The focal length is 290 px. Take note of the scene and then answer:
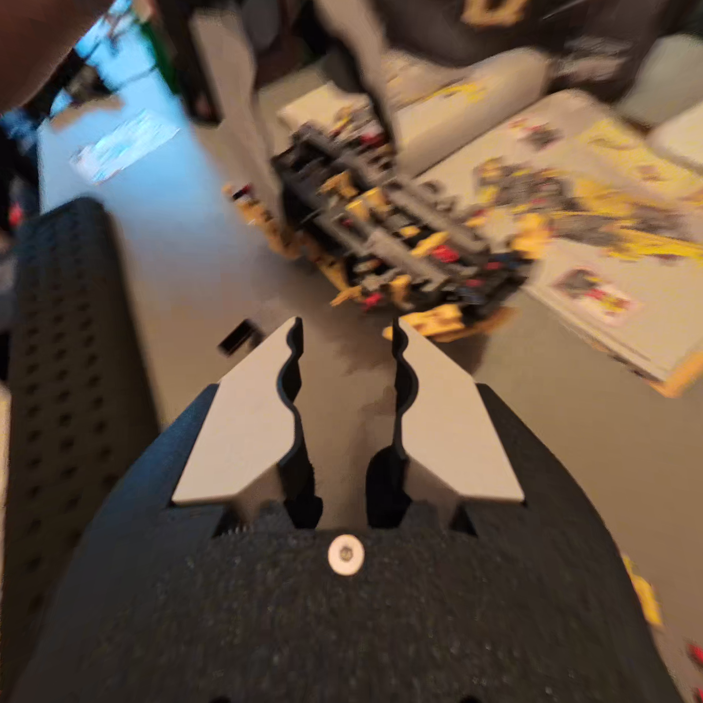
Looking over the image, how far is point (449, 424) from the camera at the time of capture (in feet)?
0.258

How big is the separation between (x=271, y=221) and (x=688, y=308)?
0.299 meters

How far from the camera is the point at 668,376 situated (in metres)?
0.183

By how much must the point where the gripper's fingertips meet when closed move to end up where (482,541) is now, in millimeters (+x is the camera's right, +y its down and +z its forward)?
(24, 48, -101)

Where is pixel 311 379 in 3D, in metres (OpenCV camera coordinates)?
(-0.030, 0.021, 0.222)

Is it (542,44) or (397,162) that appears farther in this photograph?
(542,44)

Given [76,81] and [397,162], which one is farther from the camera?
[76,81]

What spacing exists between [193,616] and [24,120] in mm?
1147

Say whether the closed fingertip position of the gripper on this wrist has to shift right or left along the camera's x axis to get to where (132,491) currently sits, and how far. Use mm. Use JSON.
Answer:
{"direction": "left", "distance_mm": 46}

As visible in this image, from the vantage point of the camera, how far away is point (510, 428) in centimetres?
7.8

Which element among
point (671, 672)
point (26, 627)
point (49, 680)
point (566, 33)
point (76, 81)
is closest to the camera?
point (49, 680)

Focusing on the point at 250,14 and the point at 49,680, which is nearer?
the point at 49,680

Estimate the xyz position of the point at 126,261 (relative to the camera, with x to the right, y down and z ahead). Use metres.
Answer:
(-0.242, -0.097, 0.317)

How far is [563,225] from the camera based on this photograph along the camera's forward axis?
0.245 m

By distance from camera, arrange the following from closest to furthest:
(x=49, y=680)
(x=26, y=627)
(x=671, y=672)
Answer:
(x=49, y=680)
(x=671, y=672)
(x=26, y=627)

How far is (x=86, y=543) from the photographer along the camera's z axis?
0.055 metres

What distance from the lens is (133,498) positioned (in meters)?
0.062

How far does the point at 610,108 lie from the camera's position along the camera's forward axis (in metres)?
0.307

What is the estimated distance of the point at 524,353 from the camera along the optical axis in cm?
20.5

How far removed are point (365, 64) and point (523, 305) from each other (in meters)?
0.190

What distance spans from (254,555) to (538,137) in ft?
1.213

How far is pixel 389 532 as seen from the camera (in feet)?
0.173

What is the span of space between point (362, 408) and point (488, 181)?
0.744ft

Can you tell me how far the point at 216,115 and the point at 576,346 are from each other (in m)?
0.261

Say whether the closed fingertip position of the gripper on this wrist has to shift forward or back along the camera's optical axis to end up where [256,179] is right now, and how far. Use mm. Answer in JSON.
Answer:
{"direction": "forward", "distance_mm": 29}

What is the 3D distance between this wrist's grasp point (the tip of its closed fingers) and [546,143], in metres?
0.274

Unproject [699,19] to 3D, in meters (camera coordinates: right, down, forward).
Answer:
(0.666, -0.636, 0.565)
